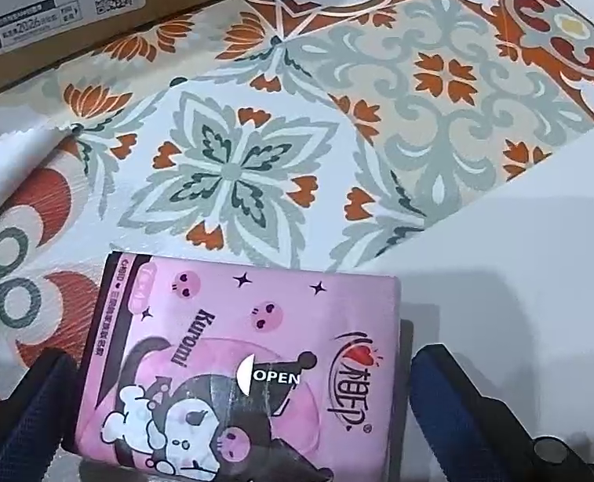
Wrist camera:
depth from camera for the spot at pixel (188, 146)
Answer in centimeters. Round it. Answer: 16
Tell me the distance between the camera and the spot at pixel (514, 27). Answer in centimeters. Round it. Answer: 19
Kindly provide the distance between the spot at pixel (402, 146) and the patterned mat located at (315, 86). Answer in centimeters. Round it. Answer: 4
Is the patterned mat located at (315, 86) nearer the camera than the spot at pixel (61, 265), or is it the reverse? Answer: spot at pixel (61, 265)
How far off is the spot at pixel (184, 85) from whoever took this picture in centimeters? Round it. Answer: 18
